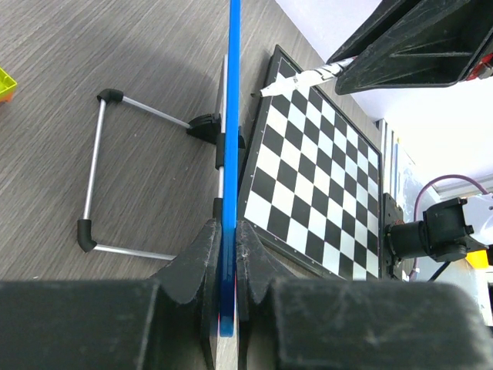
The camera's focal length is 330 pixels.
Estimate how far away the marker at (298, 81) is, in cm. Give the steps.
Physical size ~ 5.6 cm
Edges: (260, 93), (346, 67)
Size in pixels = sqrt((346 - 260)**2 + (93 - 67)**2) = 90 px
Depth = focal length * physical size / size in pixels = 330 * 5.6 / 90 = 20.5 cm
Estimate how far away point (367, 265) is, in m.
0.52
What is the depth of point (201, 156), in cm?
37.8
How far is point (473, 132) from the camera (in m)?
0.75
